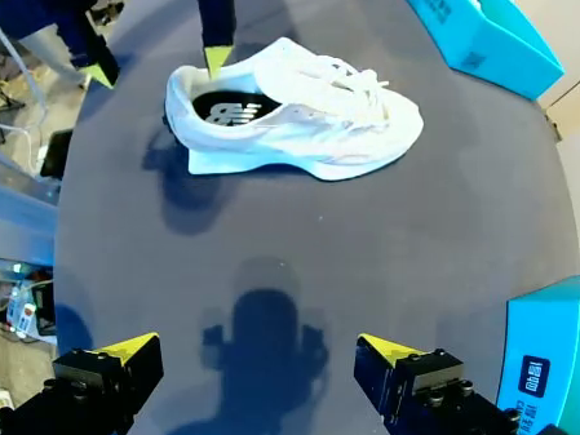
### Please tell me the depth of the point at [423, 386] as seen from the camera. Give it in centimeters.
6.6 cm.

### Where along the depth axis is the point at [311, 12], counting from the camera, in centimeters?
39.5 cm.

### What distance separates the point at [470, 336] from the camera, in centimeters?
28.1 cm.

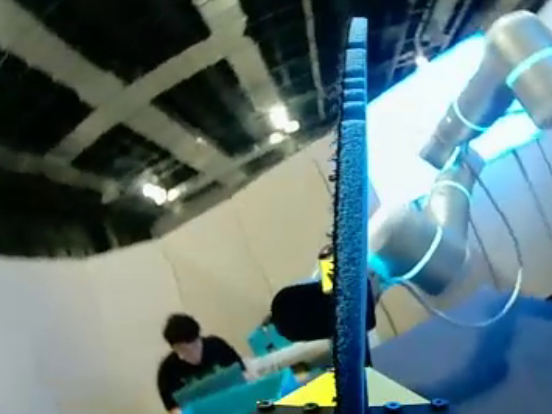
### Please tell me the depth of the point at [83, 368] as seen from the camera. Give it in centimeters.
174.8 cm.

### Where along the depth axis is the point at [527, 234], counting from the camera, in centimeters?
184.2 cm.

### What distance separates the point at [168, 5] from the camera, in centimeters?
322.4 cm.

